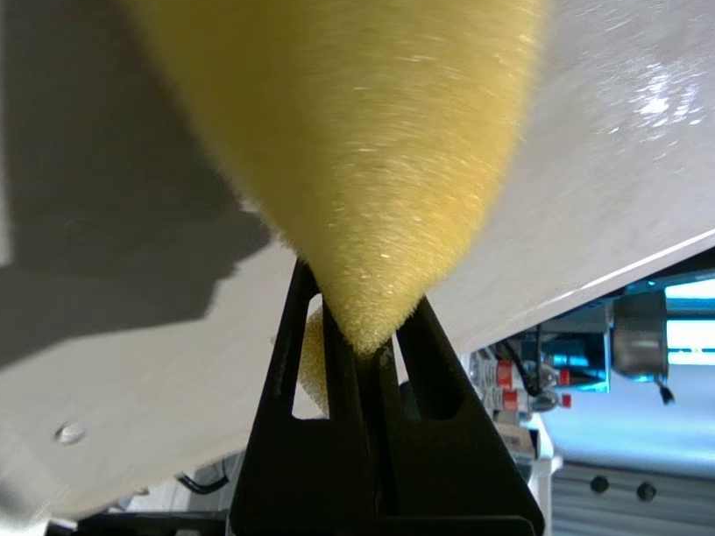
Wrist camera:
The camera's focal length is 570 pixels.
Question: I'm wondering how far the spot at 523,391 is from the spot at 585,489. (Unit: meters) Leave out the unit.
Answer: 4.969

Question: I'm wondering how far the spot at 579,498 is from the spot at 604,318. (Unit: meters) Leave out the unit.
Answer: 5.110

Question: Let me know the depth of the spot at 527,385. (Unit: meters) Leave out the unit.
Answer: 1.314

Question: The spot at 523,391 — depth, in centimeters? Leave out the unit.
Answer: 135.6

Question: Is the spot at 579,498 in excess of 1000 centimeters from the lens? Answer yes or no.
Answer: No.

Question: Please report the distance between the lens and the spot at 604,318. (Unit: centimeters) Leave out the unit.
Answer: 122.3

